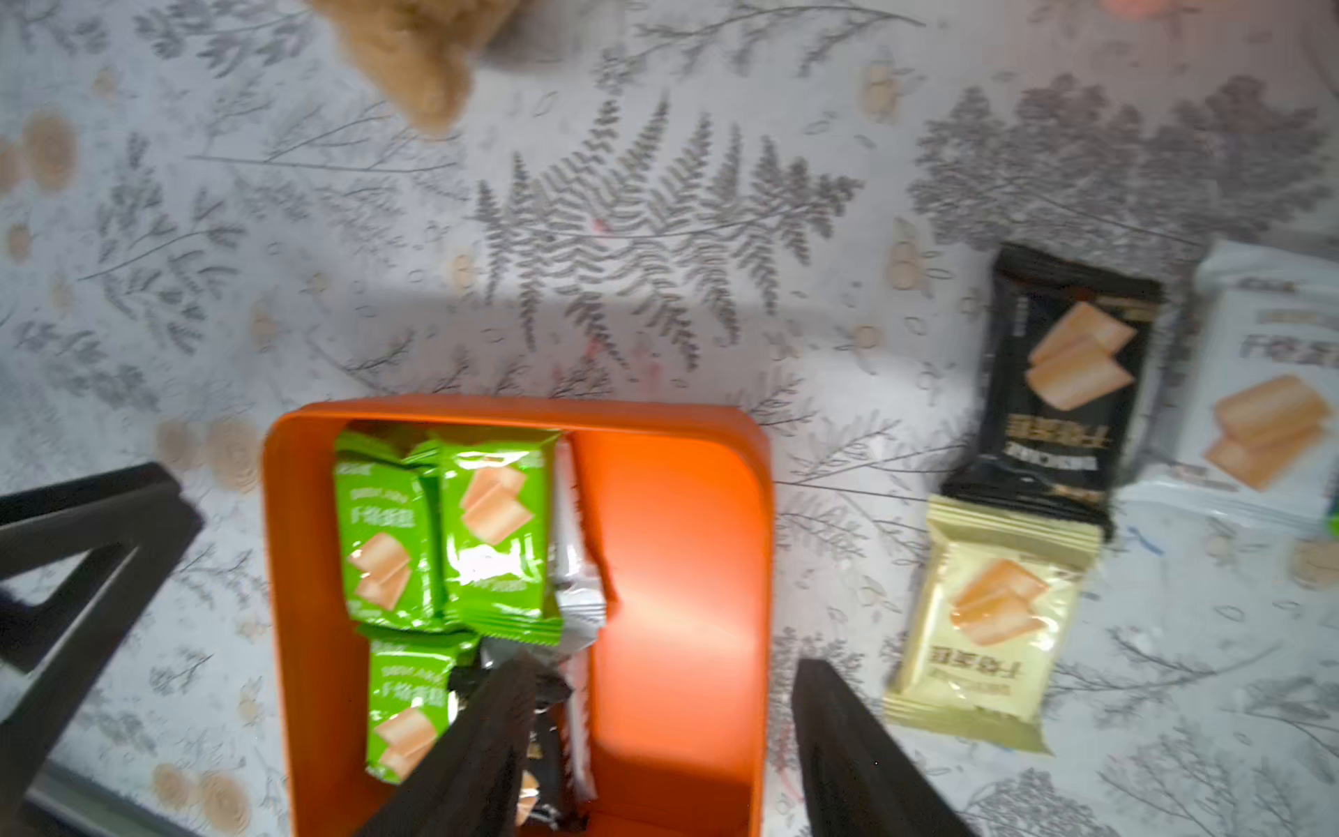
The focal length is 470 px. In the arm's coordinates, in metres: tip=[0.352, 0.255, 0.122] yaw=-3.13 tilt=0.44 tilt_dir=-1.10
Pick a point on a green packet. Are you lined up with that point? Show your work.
Green packet: at (388, 503)
Going straight down, the gripper lands at: (716, 530)
Error right in the image ~ -0.131 m
Error up in the image ~ 0.011 m
Image right, in the arm's axes = (cos(yaw), sin(yaw)) = (cos(-3.13), sin(-3.13)) = (-1.000, -0.012)
Image up, in the arm's axes = (-sin(yaw), cos(yaw)) = (0.012, -1.000)
Move = error right * image right + error up * image up = -0.131 * (-1.000, -0.012) + 0.011 * (0.012, -1.000) = (0.131, -0.009) m
Goal = tip + move = (0.352, 0.255) + (0.131, -0.009) = (0.483, 0.246) m
Distance to move = sqrt(0.131**2 + (-0.009)**2) = 0.131 m
Lined up (within 0.02 m)? 0.131 >= 0.02, so no
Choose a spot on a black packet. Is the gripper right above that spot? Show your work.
Black packet: at (1071, 315)
Going straight down, the gripper lands at: (716, 530)
Error right in the image ~ 0.116 m
Error up in the image ~ 0.078 m
Image right, in the arm's axes = (cos(yaw), sin(yaw)) = (cos(-3.13), sin(-3.13)) = (-1.000, -0.012)
Image up, in the arm's axes = (-sin(yaw), cos(yaw)) = (0.012, -1.000)
Move = error right * image right + error up * image up = 0.116 * (-1.000, -0.012) + 0.078 * (0.012, -1.000) = (-0.115, -0.079) m
Goal = tip + move = (0.352, 0.255) + (-0.115, -0.079) = (0.237, 0.176) m
Distance to move = sqrt((-0.115)**2 + (-0.079)**2) = 0.140 m
Lined up (within 0.02 m)? 0.140 >= 0.02, so no
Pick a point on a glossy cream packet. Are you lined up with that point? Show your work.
Glossy cream packet: at (1011, 562)
Going straight down, the gripper lands at: (716, 530)
Error right in the image ~ 0.101 m
Error up in the image ~ 0.001 m
Image right, in the arm's axes = (cos(yaw), sin(yaw)) = (cos(-3.13), sin(-3.13)) = (-1.000, -0.012)
Image up, in the arm's axes = (-sin(yaw), cos(yaw)) = (0.012, -1.000)
Move = error right * image right + error up * image up = 0.101 * (-1.000, -0.012) + 0.001 * (0.012, -1.000) = (-0.101, -0.002) m
Goal = tip + move = (0.352, 0.255) + (-0.101, -0.002) = (0.251, 0.253) m
Distance to move = sqrt((-0.101)**2 + (-0.002)**2) = 0.101 m
Lined up (within 0.02 m)? 0.101 >= 0.02, so no
